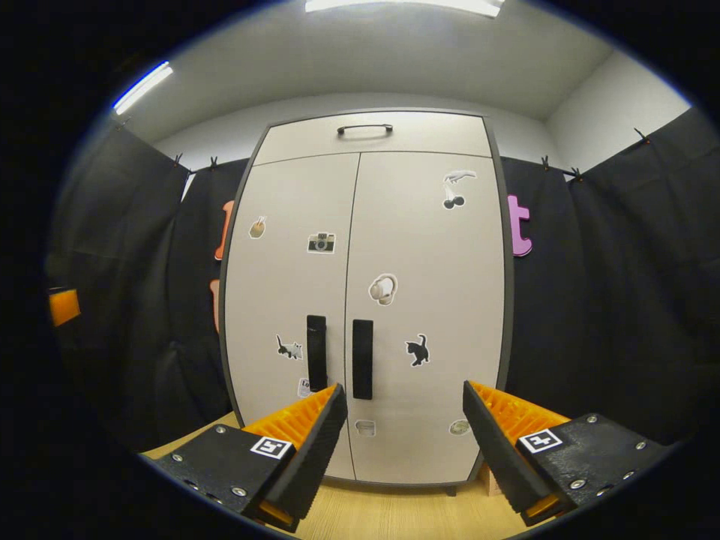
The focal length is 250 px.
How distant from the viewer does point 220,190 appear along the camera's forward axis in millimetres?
1131

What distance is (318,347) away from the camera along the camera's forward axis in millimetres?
388

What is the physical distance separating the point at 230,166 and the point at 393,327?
1407mm

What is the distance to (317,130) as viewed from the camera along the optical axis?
1.649 feet

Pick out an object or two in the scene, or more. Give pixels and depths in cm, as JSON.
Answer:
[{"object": "pale grey double-door shoe cabinet", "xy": [382, 247], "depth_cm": 40.7}, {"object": "dark handle", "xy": [364, 126], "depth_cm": 46.6}]

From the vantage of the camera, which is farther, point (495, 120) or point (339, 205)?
point (495, 120)

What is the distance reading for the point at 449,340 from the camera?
13.93 inches

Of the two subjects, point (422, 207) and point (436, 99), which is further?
point (436, 99)

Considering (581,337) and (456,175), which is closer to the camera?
(456,175)

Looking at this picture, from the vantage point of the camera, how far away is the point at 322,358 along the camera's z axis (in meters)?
0.386

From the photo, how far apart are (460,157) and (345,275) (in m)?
0.350

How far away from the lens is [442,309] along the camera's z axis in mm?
366

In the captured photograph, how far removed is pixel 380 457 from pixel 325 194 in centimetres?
62.2

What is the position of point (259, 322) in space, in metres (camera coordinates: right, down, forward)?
(-0.206, 0.116, 0.449)

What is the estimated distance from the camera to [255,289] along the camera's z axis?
46.0 cm

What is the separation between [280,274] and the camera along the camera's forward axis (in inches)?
17.90

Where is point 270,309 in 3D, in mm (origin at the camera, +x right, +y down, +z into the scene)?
(-180, 86, 449)

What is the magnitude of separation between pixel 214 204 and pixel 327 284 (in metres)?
1.121
